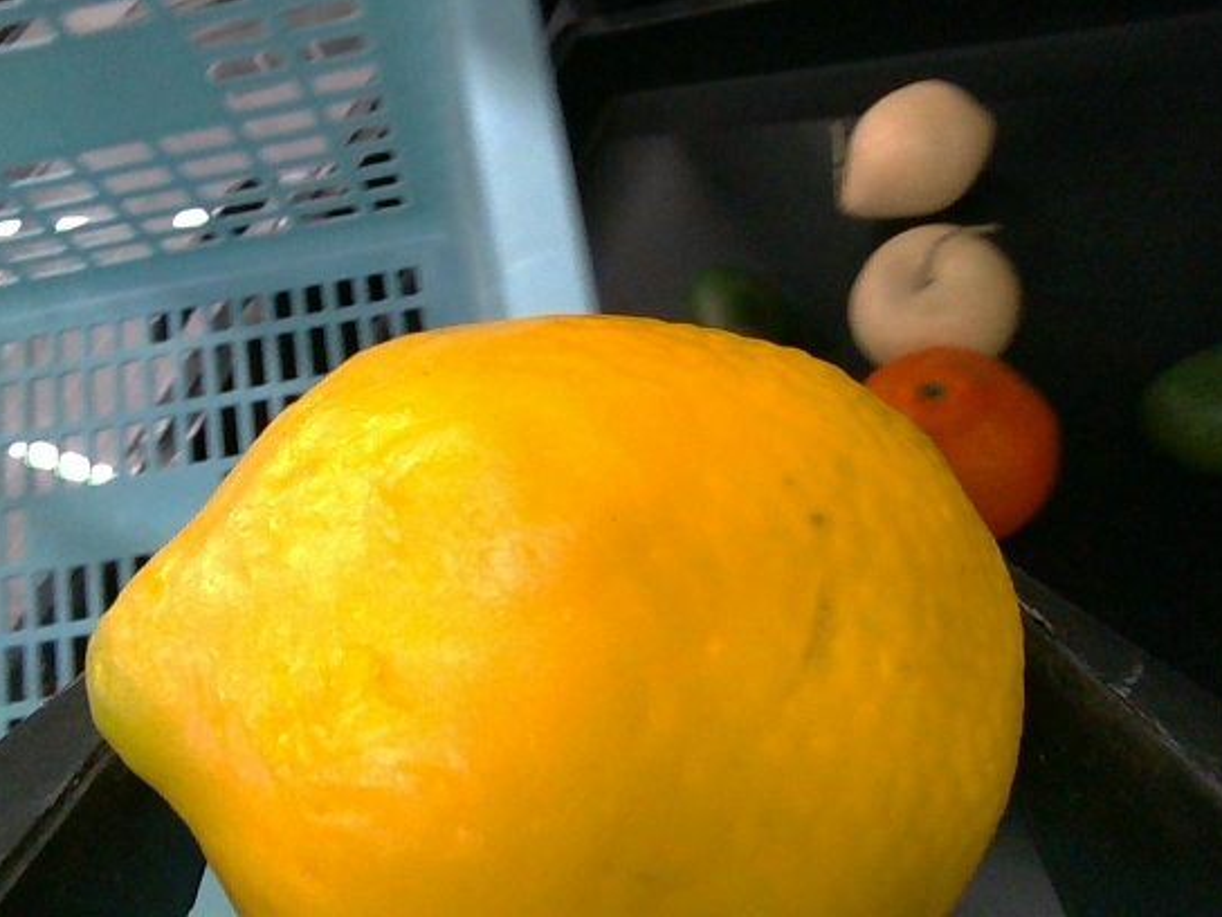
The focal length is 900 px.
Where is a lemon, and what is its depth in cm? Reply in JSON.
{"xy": [571, 614], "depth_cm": 5.8}
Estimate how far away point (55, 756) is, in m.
0.07
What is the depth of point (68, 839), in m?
0.06
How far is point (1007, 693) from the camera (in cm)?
7.0
